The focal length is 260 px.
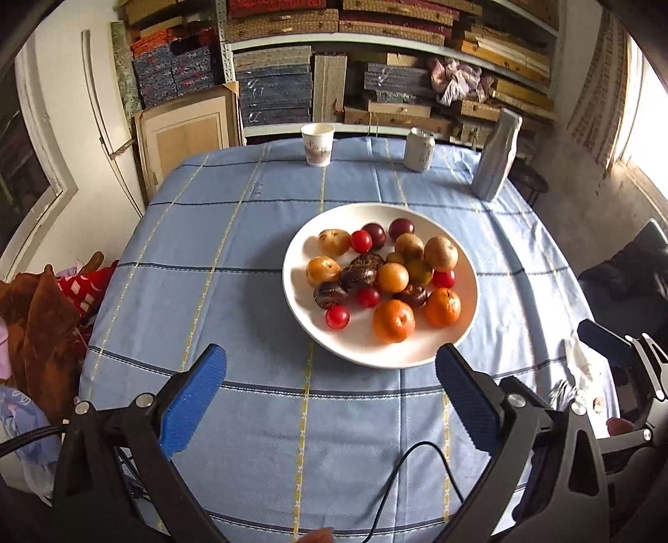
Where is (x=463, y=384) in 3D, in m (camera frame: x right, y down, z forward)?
(0.050, 0.041, 0.081)

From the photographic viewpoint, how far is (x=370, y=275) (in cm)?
28.7

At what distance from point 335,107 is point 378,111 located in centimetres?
23.1

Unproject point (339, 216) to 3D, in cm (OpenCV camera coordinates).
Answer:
(1.4, -8.8, 38.0)

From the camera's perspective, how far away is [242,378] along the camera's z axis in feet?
0.867

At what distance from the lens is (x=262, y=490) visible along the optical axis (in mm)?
187

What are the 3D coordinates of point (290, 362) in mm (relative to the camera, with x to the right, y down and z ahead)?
(-45, 99, 278)

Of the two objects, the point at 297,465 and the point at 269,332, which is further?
the point at 269,332

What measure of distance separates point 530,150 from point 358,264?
1.686 m

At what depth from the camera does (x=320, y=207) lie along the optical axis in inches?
17.45

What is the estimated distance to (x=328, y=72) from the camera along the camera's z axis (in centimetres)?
100.3

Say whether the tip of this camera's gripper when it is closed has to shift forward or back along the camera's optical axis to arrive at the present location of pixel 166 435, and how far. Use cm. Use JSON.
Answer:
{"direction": "back", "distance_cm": 7.4}

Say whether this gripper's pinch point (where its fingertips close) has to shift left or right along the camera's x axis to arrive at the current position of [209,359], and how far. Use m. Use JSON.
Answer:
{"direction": "left", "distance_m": 0.050}

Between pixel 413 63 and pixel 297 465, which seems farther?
pixel 413 63

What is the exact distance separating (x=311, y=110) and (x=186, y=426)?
4.775 ft

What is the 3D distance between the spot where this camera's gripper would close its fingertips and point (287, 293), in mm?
164

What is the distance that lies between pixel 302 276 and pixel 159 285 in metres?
0.230

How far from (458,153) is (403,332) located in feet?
1.907

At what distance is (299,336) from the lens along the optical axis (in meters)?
0.299

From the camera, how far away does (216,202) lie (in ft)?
1.499

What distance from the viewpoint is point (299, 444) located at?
0.222 metres

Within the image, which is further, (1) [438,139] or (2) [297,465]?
(1) [438,139]

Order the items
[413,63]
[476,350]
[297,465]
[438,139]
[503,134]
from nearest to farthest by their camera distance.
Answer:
[297,465] < [476,350] < [503,134] < [413,63] < [438,139]

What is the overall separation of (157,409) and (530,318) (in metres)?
0.434

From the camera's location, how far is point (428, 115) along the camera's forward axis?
3.746 feet

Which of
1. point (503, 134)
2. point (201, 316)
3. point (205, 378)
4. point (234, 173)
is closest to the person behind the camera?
point (205, 378)

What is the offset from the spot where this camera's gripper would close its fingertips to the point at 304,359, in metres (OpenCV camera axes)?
(-0.029, 0.061, 0.151)
